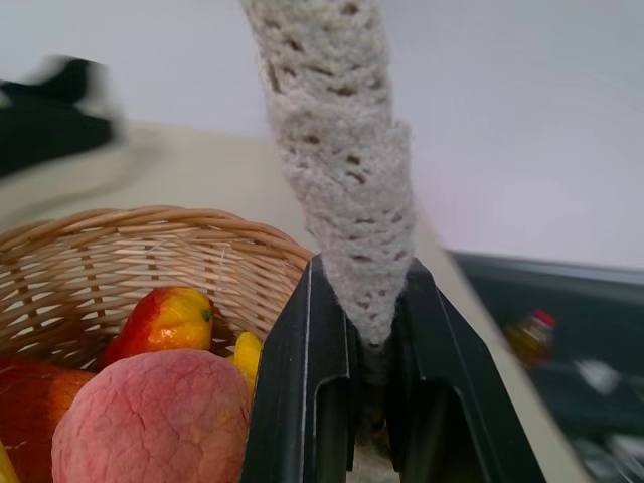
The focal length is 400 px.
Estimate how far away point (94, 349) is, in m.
0.216
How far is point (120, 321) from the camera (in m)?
0.219
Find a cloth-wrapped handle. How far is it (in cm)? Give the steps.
Position in the image: (346, 191)
Edges: (293, 189), (409, 160)
Span in pixels = sqrt((409 - 293)^2 + (189 - 160)^2) = 120 px
Actual span: about 1.8 cm
Depth = focal length * actual span / span in pixels = 400 * 1.8 / 120 = 6.0 cm
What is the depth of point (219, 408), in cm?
13.6
